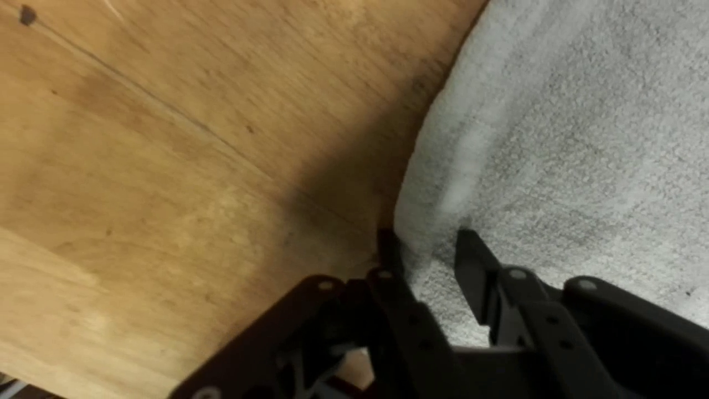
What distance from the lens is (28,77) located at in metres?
0.141

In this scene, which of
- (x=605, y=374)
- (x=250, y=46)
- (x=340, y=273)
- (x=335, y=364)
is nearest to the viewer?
(x=605, y=374)

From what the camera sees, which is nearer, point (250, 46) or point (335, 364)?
point (335, 364)

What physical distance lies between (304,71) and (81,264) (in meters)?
0.122

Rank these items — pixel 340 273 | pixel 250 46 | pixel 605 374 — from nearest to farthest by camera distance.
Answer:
1. pixel 605 374
2. pixel 250 46
3. pixel 340 273

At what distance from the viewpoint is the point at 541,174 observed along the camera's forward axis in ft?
0.514

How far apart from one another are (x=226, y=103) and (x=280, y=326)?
85 millimetres

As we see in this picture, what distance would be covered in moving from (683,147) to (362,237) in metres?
0.130

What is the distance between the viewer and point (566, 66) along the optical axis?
0.142 metres

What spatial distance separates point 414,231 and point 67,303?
0.497 feet

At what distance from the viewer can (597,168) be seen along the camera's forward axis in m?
0.158

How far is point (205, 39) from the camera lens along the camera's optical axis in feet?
0.456

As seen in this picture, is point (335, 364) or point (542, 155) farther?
point (542, 155)

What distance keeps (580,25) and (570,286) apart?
8.8 centimetres

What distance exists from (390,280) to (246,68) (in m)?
0.088

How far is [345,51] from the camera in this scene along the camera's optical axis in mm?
143

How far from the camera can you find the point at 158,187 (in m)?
0.157

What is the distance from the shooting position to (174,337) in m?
0.184

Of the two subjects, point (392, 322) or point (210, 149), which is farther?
point (210, 149)

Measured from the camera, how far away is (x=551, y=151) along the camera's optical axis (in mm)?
153

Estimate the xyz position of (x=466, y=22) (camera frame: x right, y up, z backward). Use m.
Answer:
(0.038, 0.062, -0.140)

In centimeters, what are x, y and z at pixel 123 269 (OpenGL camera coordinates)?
(-9.7, -2.8, -17.0)

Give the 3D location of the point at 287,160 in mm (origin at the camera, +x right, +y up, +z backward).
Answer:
(-26, 16, -156)
